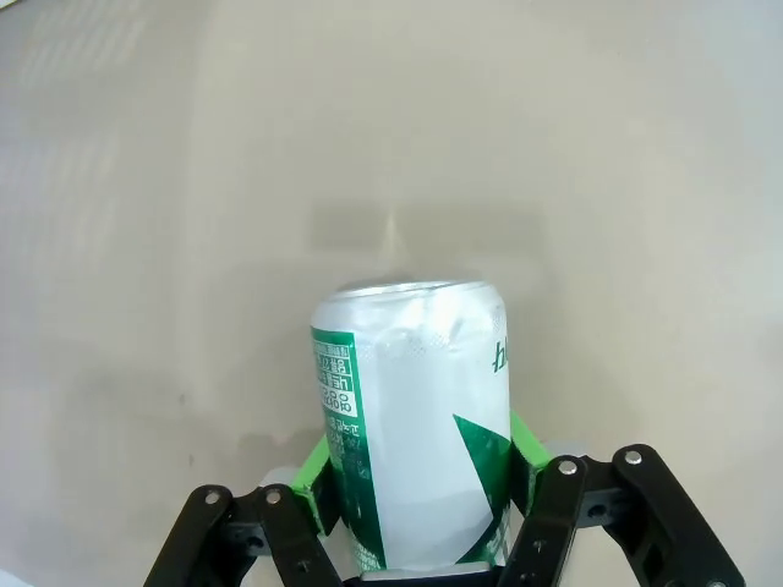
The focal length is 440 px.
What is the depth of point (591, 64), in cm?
13.6
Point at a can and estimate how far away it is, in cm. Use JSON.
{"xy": [411, 355], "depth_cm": 9.4}
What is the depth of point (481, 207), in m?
0.143
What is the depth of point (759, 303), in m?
0.147
